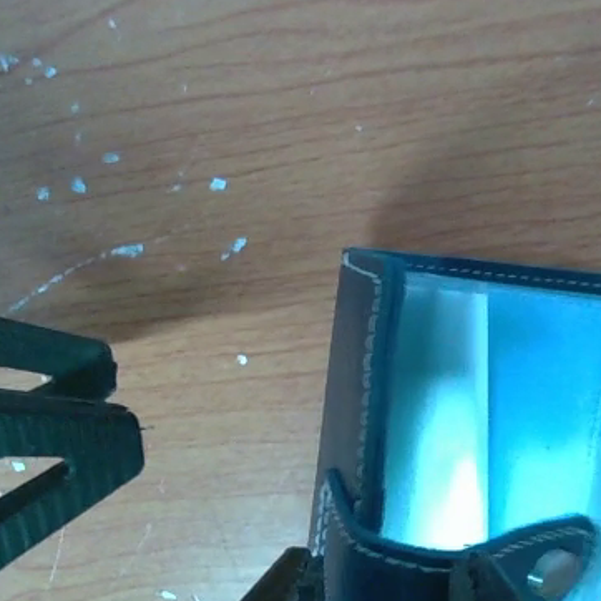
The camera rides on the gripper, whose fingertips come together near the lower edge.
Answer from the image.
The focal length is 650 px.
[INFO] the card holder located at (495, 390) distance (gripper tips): 82 mm
